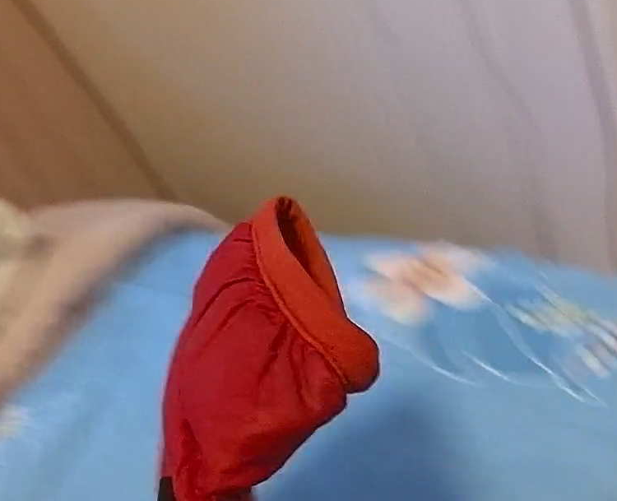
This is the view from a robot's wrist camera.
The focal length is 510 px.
the spot at x=211, y=167 distance from the spot at x=474, y=141 (metres) = 0.744
the spot at x=75, y=325 distance from the spot at x=151, y=262 (metres) = 0.142
the spot at x=238, y=360 distance from the spot at x=341, y=273 (metres) = 0.365
farther target (the spot at x=474, y=141, the spot at x=238, y=360) = spot at x=474, y=141
the spot at x=341, y=273 z distance from camera (metres) = 0.455
farther of the spot at x=16, y=109 and the spot at x=75, y=325 = spot at x=16, y=109
camera range to the spot at x=211, y=167 (metres) = 1.280
